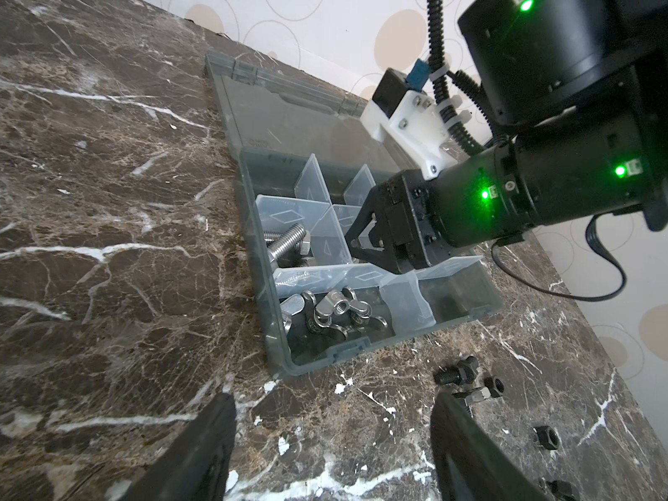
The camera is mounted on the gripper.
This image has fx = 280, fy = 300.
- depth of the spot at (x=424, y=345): 32.3 centimeters
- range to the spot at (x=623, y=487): 37.8 centimeters
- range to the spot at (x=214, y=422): 7.9 centimeters
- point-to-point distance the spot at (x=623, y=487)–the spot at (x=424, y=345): 34.7 centimeters
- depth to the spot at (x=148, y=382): 18.5 centimeters
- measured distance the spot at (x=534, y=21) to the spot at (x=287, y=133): 31.2 centimeters
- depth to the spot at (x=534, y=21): 12.2 centimeters
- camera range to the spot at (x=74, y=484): 14.9 centimeters
